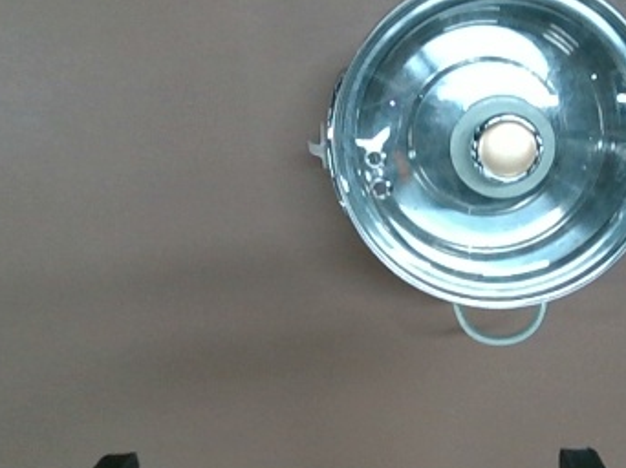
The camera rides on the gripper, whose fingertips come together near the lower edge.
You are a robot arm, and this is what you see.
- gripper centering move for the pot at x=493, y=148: right by 2.9 in, up by 2.4 in
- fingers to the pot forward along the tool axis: 11.9 in
